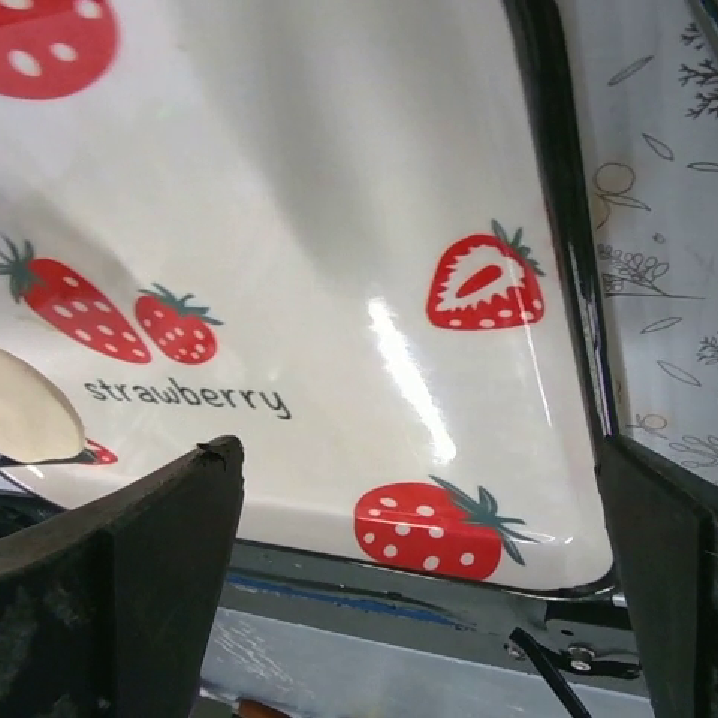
am i left of the tray located at (199,198)
Format: JSON
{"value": false}
What's the distance between the gripper's fingertips and the dumpling wrapper located at (0,400)? Give it in cm. Format: JSON
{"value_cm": 19.0}
Still short of the tray located at (199,198) after the jaws advance 20cm straight ahead? Format: JSON
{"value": false}
